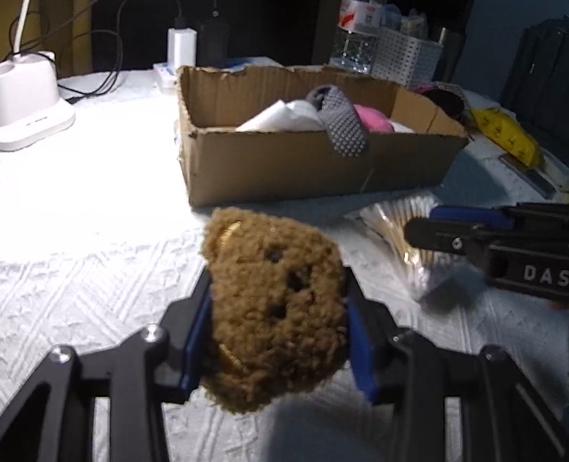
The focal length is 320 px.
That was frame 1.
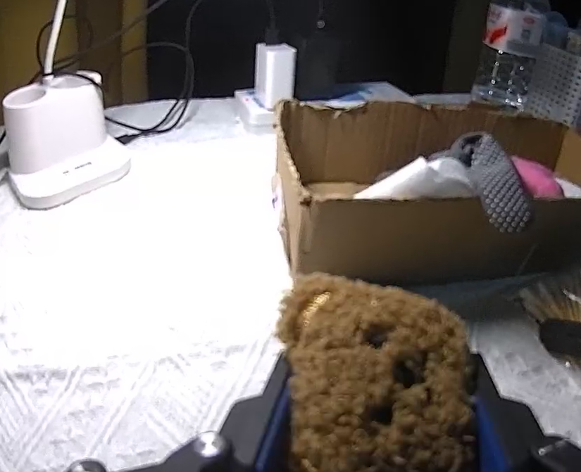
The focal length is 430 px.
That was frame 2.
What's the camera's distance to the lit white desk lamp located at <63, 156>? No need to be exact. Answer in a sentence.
The camera's distance to the lit white desk lamp located at <63, 156> comes out to 327 mm.

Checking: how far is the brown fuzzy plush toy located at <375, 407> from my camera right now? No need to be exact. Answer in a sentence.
The brown fuzzy plush toy located at <375, 407> lies at roughly 88 mm from the camera.

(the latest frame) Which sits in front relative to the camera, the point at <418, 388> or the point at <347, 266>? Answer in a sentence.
From the camera's viewpoint, the closer of the point at <418, 388> and the point at <347, 266> is the point at <418, 388>.

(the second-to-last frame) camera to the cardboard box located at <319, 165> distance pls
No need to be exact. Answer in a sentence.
Seen from the camera, the cardboard box located at <319, 165> lies at a depth of 226 mm.

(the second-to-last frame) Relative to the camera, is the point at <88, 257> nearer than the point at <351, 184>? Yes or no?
Yes

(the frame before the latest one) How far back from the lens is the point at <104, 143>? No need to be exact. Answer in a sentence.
The point at <104, 143> has a depth from the camera of 259 mm.

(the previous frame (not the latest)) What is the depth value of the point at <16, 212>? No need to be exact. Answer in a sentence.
The range from the camera to the point at <16, 212> is 176 mm.

